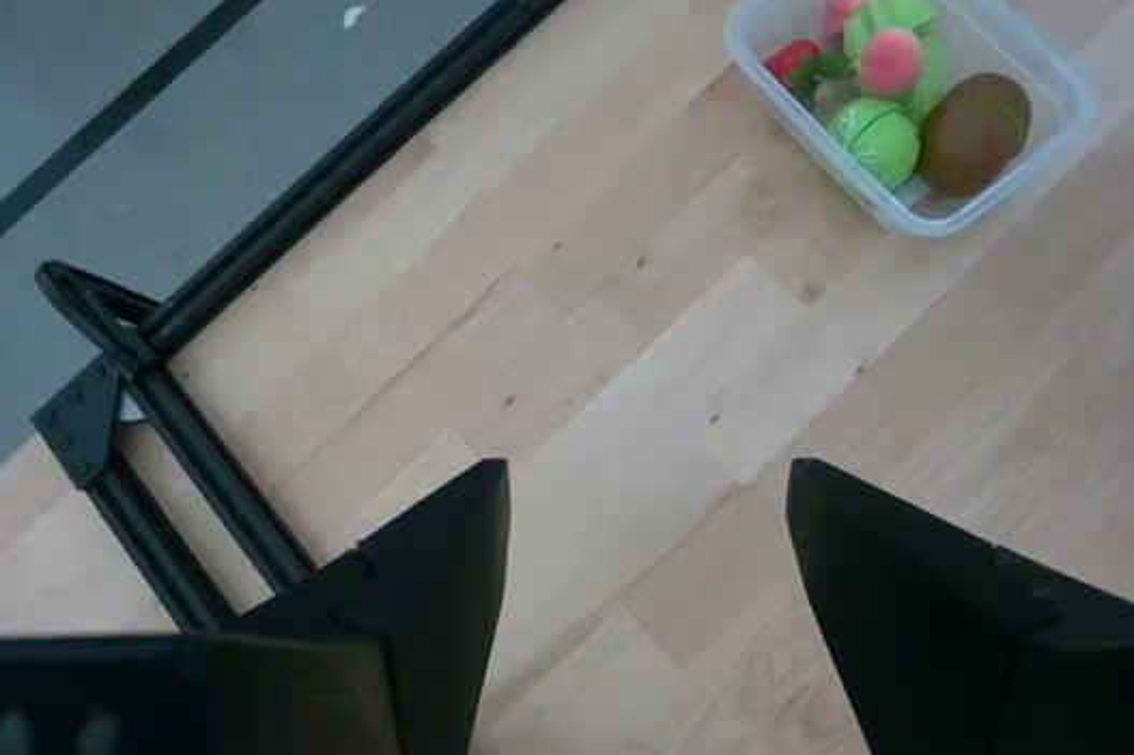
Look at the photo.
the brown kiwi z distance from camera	35.2 centimetres
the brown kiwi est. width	4.6 centimetres
